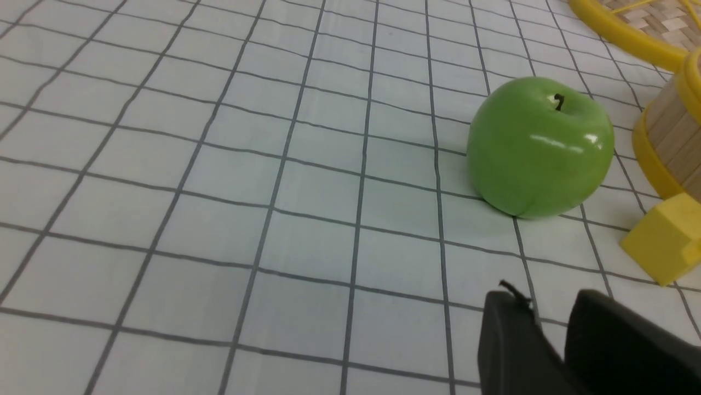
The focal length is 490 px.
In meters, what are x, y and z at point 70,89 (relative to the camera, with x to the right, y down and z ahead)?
(-0.171, -0.069, 0.300)

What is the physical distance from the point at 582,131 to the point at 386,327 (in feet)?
0.474

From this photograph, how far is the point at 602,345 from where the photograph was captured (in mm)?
98

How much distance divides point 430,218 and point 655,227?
5.04 inches

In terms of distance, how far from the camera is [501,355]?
9.5 centimetres

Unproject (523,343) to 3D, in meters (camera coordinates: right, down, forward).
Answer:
(0.032, 0.026, 0.093)

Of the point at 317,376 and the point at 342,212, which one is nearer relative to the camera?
the point at 317,376

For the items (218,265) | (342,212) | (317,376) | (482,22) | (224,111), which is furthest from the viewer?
(482,22)

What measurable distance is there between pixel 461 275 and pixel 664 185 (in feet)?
0.616

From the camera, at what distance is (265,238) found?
10.02 inches

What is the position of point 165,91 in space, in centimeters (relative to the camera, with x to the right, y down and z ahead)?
(-11.9, -7.1, 31.6)

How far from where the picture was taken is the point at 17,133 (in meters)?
0.269

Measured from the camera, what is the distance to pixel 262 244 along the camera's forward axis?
0.825ft

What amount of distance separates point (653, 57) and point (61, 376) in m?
0.560

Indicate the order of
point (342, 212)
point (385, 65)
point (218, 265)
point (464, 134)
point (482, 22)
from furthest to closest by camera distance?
point (482, 22), point (385, 65), point (464, 134), point (342, 212), point (218, 265)

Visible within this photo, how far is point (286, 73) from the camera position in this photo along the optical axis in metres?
0.358

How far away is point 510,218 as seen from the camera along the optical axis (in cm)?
30.3

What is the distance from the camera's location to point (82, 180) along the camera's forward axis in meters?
0.256

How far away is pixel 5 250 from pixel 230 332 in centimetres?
10.8

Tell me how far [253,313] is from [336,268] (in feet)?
0.158

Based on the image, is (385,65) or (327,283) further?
(385,65)

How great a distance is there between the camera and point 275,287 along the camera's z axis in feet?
0.776

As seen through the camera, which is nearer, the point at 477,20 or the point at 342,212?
the point at 342,212
